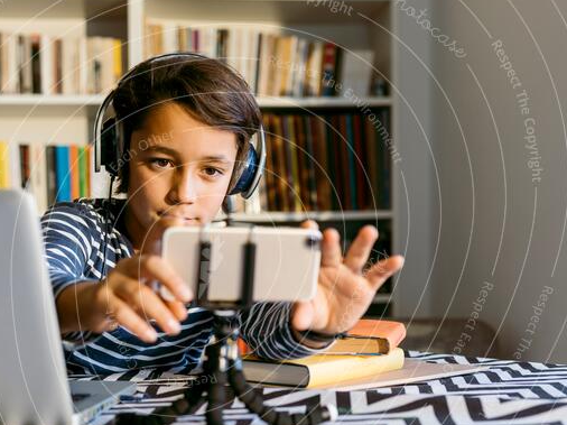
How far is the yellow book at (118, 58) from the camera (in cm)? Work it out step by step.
Opposite edges: (119, 40), (119, 79)
Physical size across the line of sight ≈ 11.0 cm
Size in the image = 79 - 40 = 39 px
Focal length ≈ 810 px
Depth = focal length · physical size / size in the image = 810 · 11.0 / 39 = 228.5 cm
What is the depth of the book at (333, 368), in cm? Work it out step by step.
Opposite edges: (245, 375), (403, 365)
Physical size across the line of sight ≈ 16.0 cm
Size in the image = √((403 - 245)² + (375 - 365)²) = 158 px
Depth = focal length · physical size / size in the image = 810 · 16.0 / 158 = 82.0 cm
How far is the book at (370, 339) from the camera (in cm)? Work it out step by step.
Opposite edges: (323, 353), (405, 327)
Physical size across the line of sight ≈ 10.1 cm
Size in the image = √((405 - 323)² + (353 - 327)²) = 86 px
Depth = focal length · physical size / size in the image = 810 · 10.1 / 86 = 95.1 cm
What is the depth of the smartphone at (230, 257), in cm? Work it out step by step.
Opposite edges: (162, 258), (320, 258)
Physical size across the line of sight ≈ 10.9 cm
Size in the image = 320 - 162 = 158 px
Depth = focal length · physical size / size in the image = 810 · 10.9 / 158 = 55.9 cm
